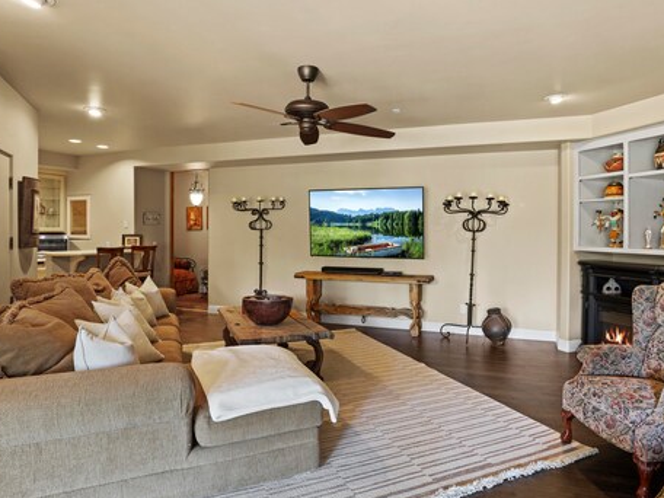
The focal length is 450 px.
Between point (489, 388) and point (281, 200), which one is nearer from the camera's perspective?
point (489, 388)

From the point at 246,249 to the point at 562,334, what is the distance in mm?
4552

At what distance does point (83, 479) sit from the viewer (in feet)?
6.64

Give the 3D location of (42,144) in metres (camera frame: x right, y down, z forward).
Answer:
(-4.19, -1.52, 6.76)

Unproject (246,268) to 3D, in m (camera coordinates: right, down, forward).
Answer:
(-1.32, 0.30, 7.15)

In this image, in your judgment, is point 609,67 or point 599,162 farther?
point 599,162

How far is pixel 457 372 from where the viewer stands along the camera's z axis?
4322 millimetres

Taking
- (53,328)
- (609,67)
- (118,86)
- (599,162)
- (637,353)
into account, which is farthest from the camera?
(599,162)

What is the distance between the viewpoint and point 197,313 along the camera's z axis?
7.36 metres

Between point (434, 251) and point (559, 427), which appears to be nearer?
point (559, 427)

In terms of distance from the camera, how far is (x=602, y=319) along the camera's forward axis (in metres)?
4.78

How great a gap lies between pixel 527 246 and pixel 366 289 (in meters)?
2.21

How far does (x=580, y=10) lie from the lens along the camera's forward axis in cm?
248

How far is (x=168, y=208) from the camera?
872 cm

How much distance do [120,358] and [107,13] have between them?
195cm

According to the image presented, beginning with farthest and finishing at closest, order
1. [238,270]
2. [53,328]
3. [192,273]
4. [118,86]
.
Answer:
[192,273]
[238,270]
[118,86]
[53,328]

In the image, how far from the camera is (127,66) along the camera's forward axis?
3.52m

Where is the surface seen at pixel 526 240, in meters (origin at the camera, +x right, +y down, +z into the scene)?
(2.45, -0.10, 5.61)

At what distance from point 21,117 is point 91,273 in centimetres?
169

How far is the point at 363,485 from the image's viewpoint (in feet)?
7.76

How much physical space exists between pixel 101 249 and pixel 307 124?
459 cm

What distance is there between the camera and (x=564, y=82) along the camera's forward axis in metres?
3.65

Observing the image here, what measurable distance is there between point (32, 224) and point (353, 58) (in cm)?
370
